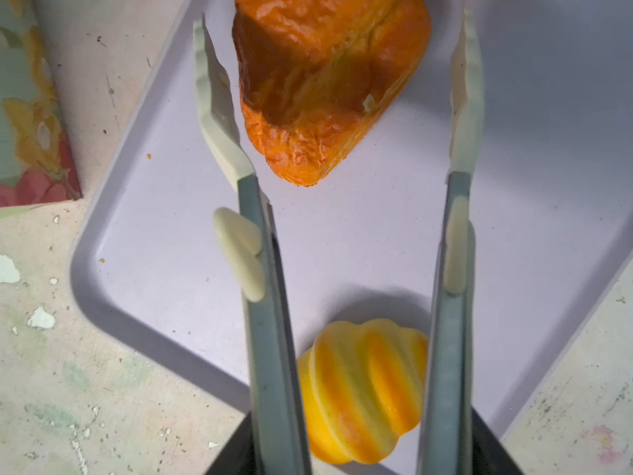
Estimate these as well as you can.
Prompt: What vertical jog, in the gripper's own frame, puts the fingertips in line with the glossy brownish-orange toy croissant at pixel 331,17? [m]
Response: up: 0.091 m

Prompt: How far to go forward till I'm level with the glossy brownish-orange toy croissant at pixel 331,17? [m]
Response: 0.108 m

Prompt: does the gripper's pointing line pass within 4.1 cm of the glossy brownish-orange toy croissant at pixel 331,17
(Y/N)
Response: N

